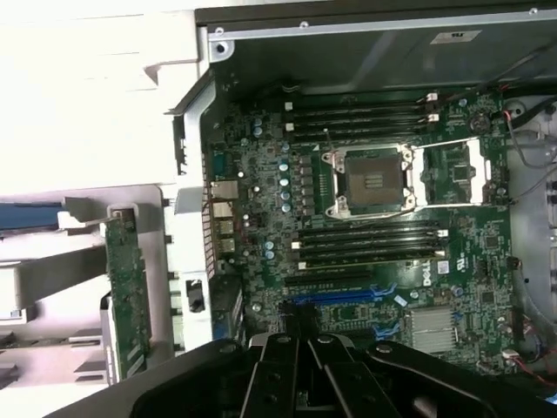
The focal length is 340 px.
Work out how much farther pixel x=87, y=14 lies from the camera than pixel x=317, y=27 does. Use centimetres. Roughly is fine.
Answer:
Approx. 16 cm
Find the distance between pixel x=490, y=322 and the camera. Use centimetres. Roughly is fine.
Answer:
Approx. 36 cm
What's the distance from my viewpoint to pixel x=325, y=108 (centimetres)? Roughly is fine.
Answer:
Approx. 35 cm
Tell me the distance between pixel x=87, y=14 and pixel x=363, y=91. Use centimetres. Roughly is fine.
Answer:
Approx. 30 cm
How far does the camera sit from pixel x=363, y=91 (centimetres)? Roughly is fine.
Answer:
Approx. 35 cm
